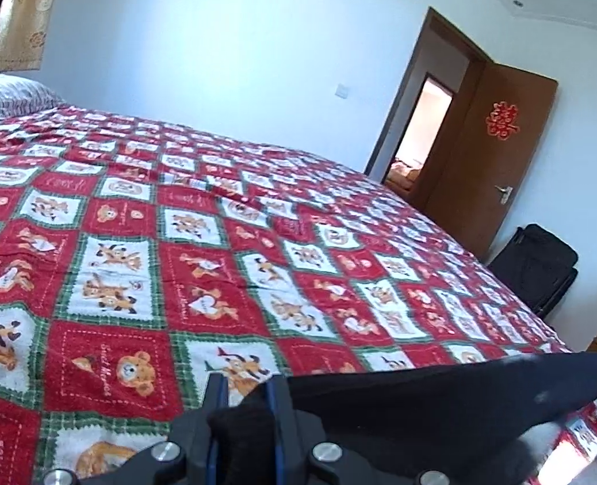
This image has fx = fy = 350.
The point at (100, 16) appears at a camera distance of 1.54 m.
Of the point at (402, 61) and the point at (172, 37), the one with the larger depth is the point at (402, 61).
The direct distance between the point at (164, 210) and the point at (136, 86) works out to 1.85 m.
